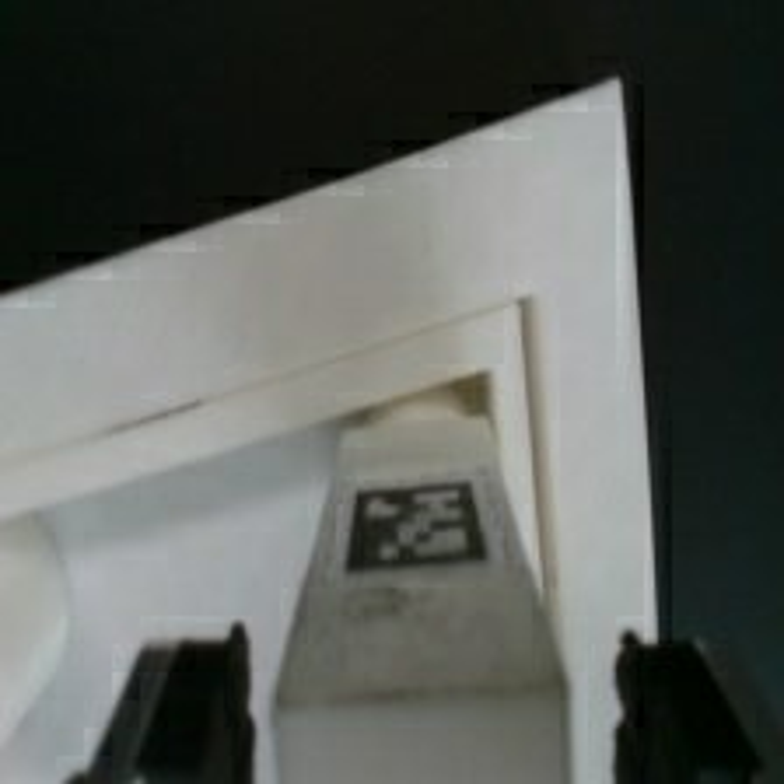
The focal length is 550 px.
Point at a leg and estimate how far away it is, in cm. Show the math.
Location: (428, 544)
Edge pixels: (299, 600), (540, 600)
Span in pixels = 540 - 299 = 241 px
True span ≈ 3.0 cm
Depth = focal length · true span / span in pixels = 550 · 3.0 / 241 = 6.8 cm
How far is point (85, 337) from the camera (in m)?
0.117
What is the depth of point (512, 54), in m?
0.134
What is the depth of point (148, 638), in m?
0.153
